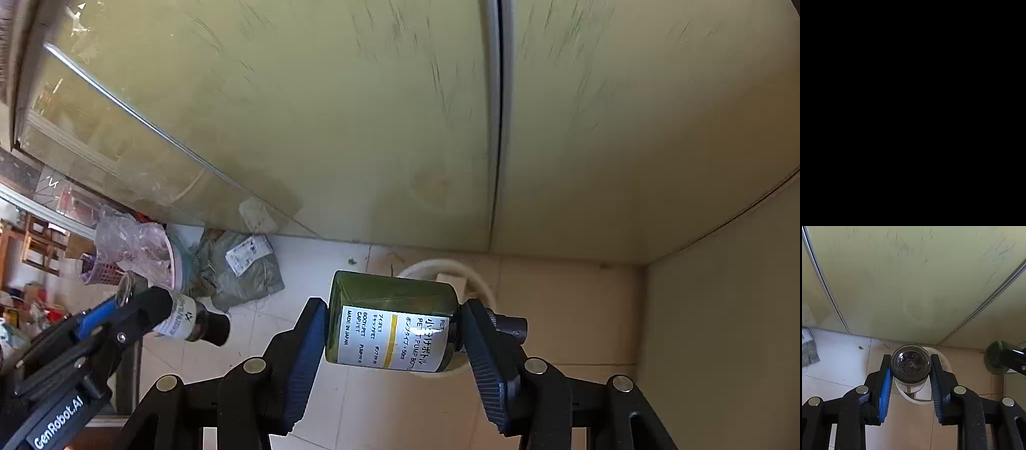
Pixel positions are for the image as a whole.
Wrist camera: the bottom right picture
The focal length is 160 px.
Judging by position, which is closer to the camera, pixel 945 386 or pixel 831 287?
pixel 945 386

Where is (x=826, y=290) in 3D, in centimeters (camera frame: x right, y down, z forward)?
(-18.8, -9.8, 29.7)

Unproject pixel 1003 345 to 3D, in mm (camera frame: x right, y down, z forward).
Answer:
(88, 10, 142)

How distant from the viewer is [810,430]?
0.160 ft

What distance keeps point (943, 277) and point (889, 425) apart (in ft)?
1.797

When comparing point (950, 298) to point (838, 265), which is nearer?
point (838, 265)

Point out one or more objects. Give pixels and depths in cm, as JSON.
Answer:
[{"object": "small dark bottle", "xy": [910, 366], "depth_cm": 10.4}]

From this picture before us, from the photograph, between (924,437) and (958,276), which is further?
(924,437)

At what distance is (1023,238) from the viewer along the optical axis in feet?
0.479

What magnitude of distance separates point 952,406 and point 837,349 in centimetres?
61.7

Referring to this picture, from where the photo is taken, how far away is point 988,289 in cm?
26.5

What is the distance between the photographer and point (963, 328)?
0.455m

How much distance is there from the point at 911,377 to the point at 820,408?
0.056 metres

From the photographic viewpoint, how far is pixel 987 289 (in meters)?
0.267

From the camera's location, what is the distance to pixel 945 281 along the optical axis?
0.256m

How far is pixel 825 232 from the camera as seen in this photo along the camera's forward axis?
0.519 feet

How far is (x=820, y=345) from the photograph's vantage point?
585 millimetres

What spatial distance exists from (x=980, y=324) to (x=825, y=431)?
17.00 inches
